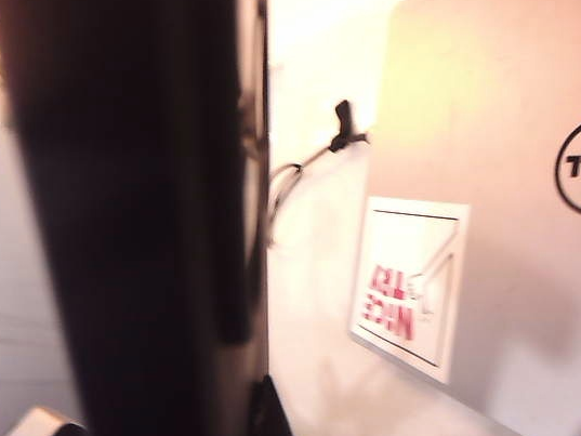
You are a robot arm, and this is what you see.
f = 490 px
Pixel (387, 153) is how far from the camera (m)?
0.313
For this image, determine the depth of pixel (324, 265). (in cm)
41.3
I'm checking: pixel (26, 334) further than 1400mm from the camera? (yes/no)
no
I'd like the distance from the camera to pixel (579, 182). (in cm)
19.5
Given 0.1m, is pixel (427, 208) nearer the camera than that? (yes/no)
no
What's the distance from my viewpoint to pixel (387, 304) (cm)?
29.6
